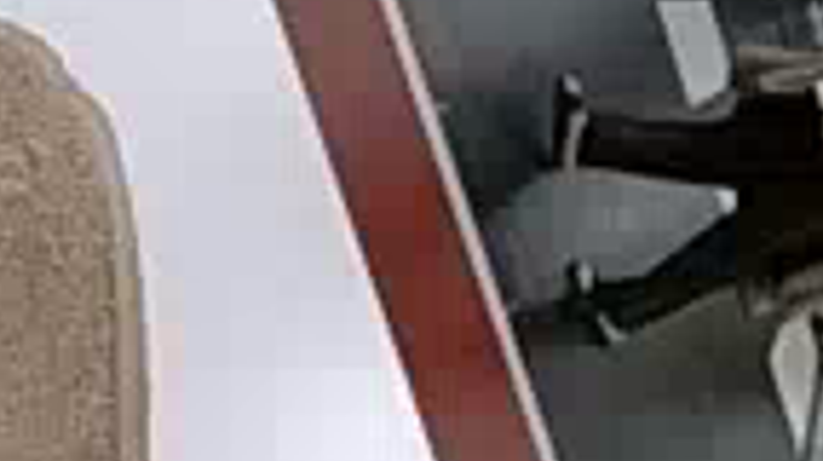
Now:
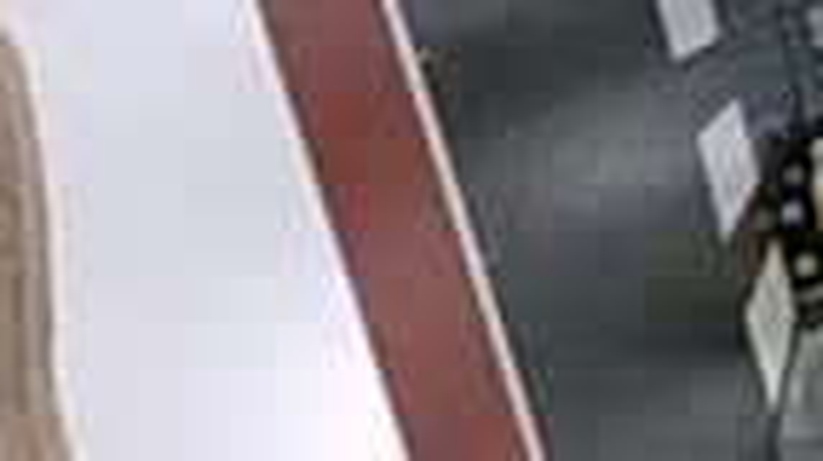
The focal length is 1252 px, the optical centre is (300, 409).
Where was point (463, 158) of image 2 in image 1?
[482, 205]
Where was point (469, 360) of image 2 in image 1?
[493, 408]
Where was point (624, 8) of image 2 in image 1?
[639, 55]
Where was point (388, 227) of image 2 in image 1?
[410, 277]
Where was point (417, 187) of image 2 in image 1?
[438, 236]
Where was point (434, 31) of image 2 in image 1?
[453, 78]
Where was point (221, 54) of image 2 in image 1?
[261, 100]
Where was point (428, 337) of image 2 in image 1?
[453, 385]
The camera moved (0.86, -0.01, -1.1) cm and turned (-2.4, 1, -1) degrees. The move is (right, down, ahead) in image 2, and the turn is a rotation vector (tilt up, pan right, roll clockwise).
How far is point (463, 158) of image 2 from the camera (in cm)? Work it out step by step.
Same point in image 1: (482, 205)
Lens distortion: small
Corrected for the turn = (482, 205) rotated by (2.4, -1, 1) degrees = (465, 154)
Disparity in y = 154 − 158 = -4 px, too small to triangulate
Estimated depth ≈ 323.0 cm
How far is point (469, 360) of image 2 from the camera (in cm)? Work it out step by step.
Same point in image 1: (493, 408)
Lens distortion: small
Corrected for the turn = (493, 408) rotated by (2.4, -1, 1) degrees = (471, 359)
Disparity in x = 471 − 469 = 2 px, too small to triangulate
Estimated depth ≈ 296.4 cm
